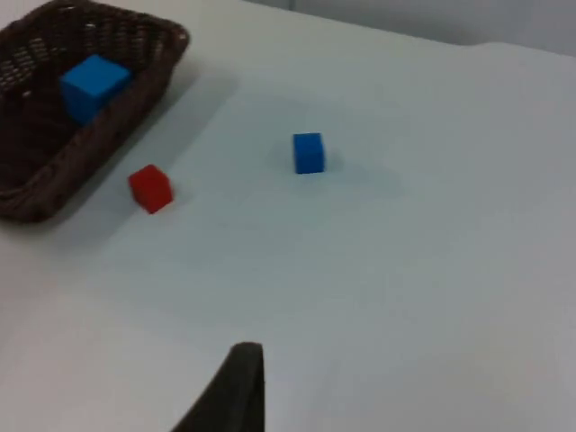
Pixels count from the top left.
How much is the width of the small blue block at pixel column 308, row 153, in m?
0.03 meters
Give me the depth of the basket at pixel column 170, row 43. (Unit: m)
0.61 meters
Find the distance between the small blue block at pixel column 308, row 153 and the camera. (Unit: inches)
21 inches
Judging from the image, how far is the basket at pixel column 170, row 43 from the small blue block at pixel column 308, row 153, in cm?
21 centimeters
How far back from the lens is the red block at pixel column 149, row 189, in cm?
50 centimeters
